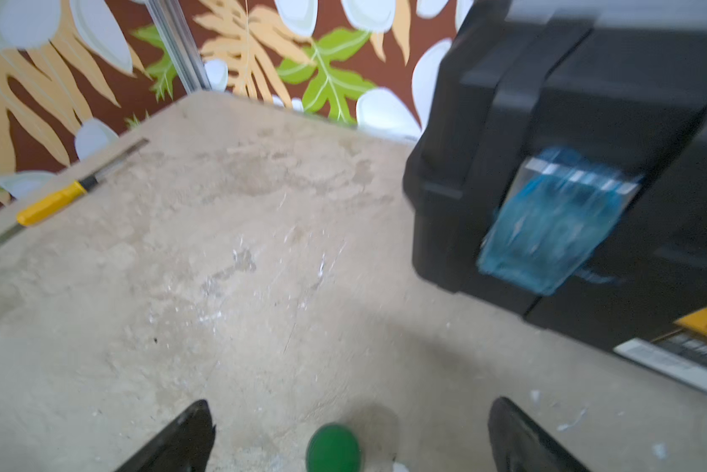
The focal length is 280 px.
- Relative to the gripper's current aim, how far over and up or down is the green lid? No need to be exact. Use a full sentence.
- The sideways and vertical offset from the gripper's axis to the green lid is 0 inches left and 3 inches down.
